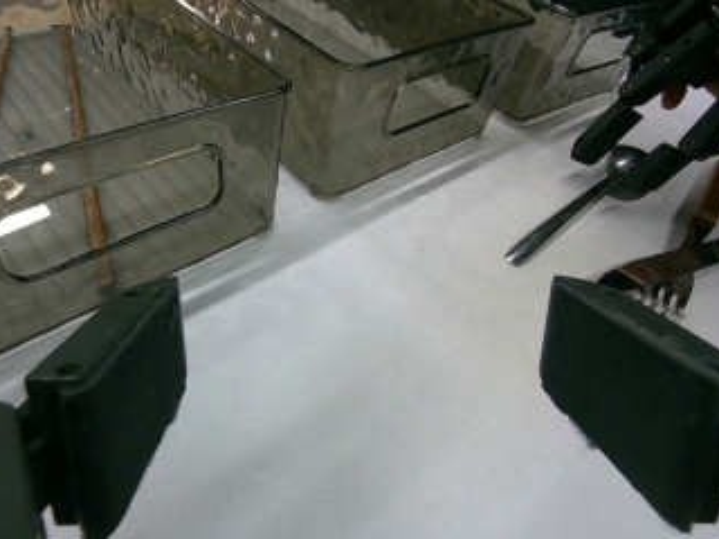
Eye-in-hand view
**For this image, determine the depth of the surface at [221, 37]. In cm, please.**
About 20.9 centimeters.

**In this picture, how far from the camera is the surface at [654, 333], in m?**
About 0.077 meters.

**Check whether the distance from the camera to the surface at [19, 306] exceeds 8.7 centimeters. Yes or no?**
Yes.

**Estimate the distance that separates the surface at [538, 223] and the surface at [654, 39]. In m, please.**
About 0.123 meters.

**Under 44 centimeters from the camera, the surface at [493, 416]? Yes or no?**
Yes.

